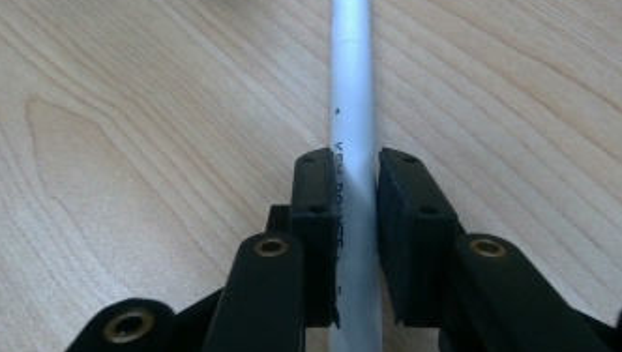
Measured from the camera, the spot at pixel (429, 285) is 77 millimeters away.
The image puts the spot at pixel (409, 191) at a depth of 79 millimeters.
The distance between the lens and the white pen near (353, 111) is 100 millimeters.
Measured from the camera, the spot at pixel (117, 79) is 129 millimeters away.
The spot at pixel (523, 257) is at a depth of 68 millimeters.
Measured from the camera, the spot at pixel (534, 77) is 127 millimeters away.
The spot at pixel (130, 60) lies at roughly 131 millimeters from the camera.
